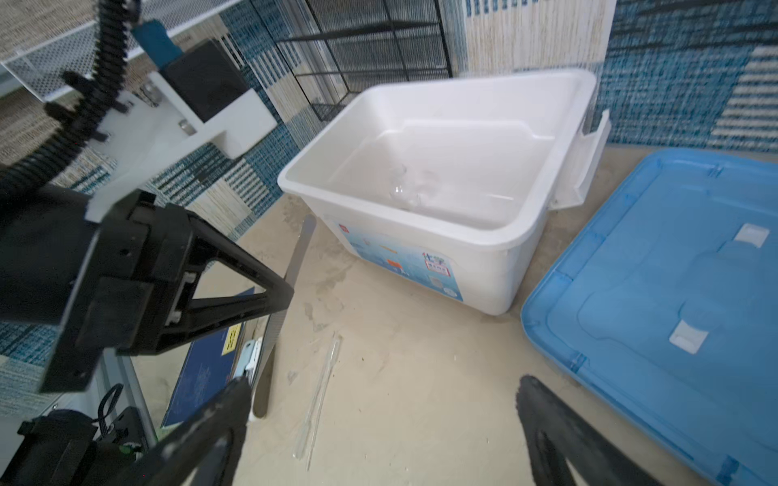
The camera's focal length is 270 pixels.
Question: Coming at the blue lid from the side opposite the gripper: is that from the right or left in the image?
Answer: right

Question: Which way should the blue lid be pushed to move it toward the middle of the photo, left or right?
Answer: left

